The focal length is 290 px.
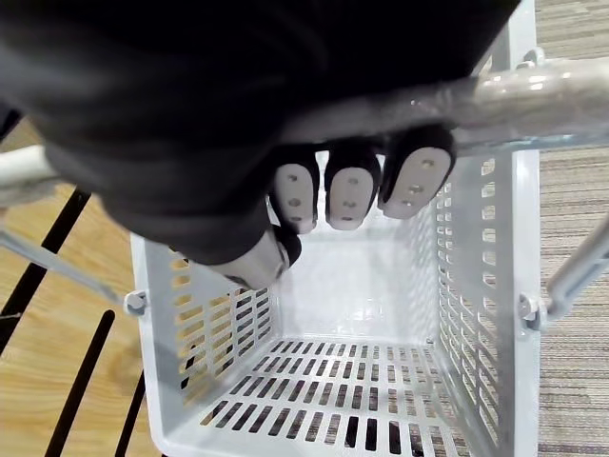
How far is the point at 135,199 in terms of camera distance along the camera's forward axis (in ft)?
0.203

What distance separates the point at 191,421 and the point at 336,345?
0.184 meters

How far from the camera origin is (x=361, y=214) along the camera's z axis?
0.327 ft

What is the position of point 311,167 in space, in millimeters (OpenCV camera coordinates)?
(4, -20, 79)

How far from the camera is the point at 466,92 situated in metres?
0.063

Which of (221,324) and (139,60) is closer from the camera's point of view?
(139,60)

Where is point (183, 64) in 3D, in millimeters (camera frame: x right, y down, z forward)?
(-17, -27, 44)

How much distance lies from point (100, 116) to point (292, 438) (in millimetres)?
250

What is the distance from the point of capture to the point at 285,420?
243 millimetres

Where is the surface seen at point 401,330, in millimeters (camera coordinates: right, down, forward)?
(130, 115, 361)

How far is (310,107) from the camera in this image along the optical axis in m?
0.069

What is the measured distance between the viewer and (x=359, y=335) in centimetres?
37.8

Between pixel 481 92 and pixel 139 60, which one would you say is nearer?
pixel 139 60

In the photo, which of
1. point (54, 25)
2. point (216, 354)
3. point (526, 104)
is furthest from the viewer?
point (216, 354)

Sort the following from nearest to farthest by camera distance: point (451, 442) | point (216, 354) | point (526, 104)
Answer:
point (526, 104), point (451, 442), point (216, 354)

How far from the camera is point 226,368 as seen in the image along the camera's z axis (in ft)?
0.978

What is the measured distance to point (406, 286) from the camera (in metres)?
0.357

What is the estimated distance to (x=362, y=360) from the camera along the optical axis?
0.324 meters

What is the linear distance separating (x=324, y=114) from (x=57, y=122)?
0.052 m

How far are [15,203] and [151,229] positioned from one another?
2.43 inches

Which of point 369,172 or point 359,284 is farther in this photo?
point 359,284

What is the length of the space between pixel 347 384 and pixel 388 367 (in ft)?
0.175

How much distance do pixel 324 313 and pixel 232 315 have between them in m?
0.133
